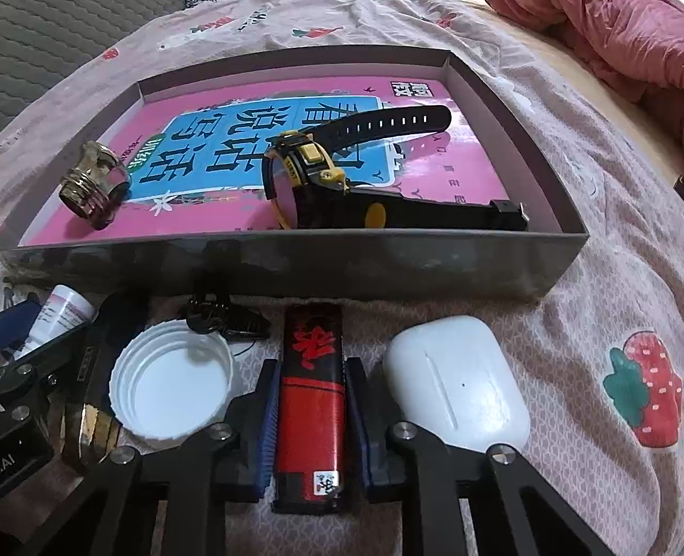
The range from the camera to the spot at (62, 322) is 10.3 cm.
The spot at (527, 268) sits 10.7 cm from the camera.
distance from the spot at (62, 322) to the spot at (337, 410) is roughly 12.3 cm
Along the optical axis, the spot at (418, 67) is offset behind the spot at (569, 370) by 13.7 cm.
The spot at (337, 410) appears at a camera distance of 9.8 cm.
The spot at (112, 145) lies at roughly 21.1 cm from the camera.
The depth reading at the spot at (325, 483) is 8.1 cm.
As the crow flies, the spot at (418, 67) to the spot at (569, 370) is 26.0 cm.
